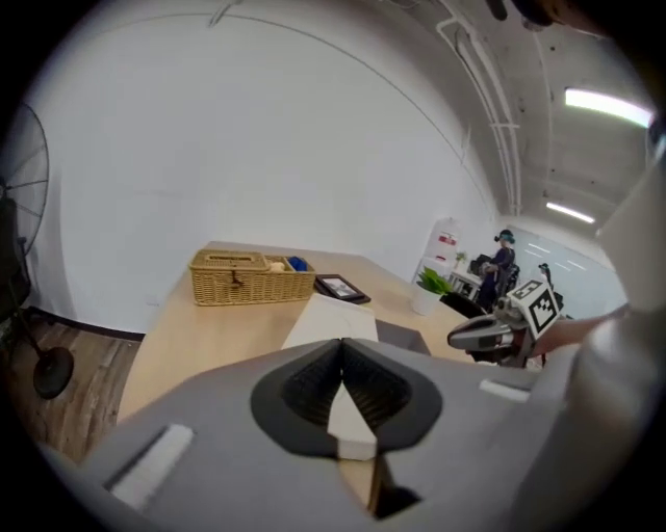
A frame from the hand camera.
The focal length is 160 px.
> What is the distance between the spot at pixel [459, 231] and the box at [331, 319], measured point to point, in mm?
1682 millimeters.
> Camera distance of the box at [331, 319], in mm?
276 millimeters.
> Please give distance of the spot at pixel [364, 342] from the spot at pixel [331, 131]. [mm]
1046 millimeters.
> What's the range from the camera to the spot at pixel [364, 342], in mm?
98 millimeters.
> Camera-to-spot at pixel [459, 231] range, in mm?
1311 millimeters.
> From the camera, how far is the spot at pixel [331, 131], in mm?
741 millimeters.
